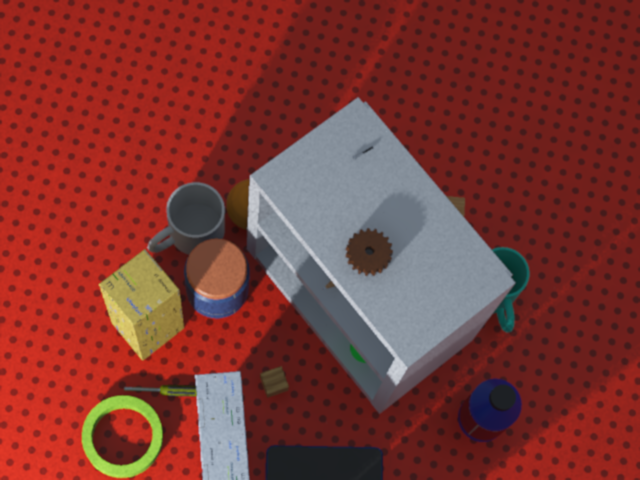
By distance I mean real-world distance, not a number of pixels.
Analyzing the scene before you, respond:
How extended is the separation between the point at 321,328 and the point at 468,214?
258 millimetres

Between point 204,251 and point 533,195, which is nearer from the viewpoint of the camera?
point 204,251

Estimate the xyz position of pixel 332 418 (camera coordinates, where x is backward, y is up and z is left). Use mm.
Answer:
(-1814, -228, -16)

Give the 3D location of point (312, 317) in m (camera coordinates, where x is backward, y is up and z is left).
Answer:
(-1.833, -0.100, 0.010)

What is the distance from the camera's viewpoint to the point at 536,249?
6.224 ft

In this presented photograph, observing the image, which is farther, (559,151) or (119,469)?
(559,151)

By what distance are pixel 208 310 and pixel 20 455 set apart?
29.5 centimetres

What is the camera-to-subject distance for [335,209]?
5.211 ft

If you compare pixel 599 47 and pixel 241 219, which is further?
pixel 599 47

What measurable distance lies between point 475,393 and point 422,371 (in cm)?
7.0

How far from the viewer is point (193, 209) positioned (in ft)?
6.164

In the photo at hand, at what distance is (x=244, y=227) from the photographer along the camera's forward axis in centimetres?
184.6

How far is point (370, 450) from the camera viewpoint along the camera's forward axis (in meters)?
1.797

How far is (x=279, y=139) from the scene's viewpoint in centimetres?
191.9

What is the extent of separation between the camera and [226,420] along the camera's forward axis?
5.036ft

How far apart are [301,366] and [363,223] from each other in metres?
0.314

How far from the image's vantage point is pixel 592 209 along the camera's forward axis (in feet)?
6.294

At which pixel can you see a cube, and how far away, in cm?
[274, 381], 179.5 cm
